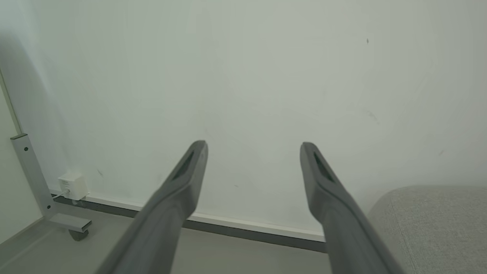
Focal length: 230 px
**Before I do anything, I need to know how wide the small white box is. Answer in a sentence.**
The breadth of the small white box is about 9.9 cm.

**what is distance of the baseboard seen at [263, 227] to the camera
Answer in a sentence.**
The baseboard seen at [263, 227] has a depth from the camera of 74.3 cm.

